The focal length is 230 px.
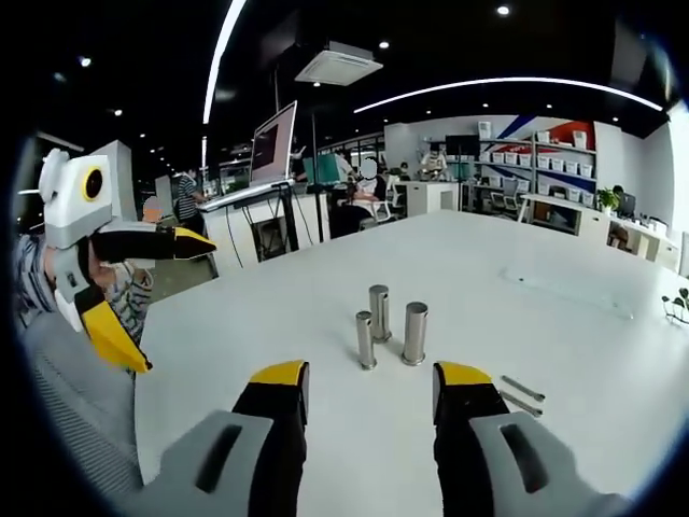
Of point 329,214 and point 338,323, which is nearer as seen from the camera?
point 338,323

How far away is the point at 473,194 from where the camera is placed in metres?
4.580

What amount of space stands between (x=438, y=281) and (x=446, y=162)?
4.684 metres

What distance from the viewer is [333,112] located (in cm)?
165.6

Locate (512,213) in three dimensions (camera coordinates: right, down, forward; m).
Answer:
(2.992, -0.965, 3.600)

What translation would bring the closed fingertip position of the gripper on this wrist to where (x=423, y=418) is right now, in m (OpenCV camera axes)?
(0.049, 0.063, 0.022)

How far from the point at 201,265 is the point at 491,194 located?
5.453m

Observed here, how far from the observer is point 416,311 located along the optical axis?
0.187 metres

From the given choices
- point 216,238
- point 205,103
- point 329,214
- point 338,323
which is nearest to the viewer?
point 338,323

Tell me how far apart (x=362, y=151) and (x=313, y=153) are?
4.489 meters

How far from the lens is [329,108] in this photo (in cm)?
162.3

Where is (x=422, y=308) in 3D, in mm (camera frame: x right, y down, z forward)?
(55, 39, 189)

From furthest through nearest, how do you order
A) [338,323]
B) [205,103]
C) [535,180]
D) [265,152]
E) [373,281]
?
[535,180] > [205,103] > [265,152] > [373,281] > [338,323]

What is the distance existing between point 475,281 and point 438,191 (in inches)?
133.01

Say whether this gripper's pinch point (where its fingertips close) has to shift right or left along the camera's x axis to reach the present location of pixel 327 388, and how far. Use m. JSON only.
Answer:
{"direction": "left", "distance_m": 0.032}

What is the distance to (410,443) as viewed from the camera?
0.128 metres

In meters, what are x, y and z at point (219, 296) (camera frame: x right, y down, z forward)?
(-0.252, 0.060, 0.356)

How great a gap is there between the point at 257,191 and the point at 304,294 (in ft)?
1.079

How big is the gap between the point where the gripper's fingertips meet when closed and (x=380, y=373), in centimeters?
8.9

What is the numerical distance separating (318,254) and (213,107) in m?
4.555

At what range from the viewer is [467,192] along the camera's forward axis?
457.9 centimetres

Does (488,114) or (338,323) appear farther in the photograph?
(488,114)

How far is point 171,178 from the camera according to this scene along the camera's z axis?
3471 mm

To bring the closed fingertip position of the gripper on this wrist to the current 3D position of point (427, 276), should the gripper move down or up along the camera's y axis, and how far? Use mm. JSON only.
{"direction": "up", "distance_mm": 40}

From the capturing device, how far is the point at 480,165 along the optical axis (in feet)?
14.367

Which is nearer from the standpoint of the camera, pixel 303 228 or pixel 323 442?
pixel 323 442

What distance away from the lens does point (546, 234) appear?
606 millimetres
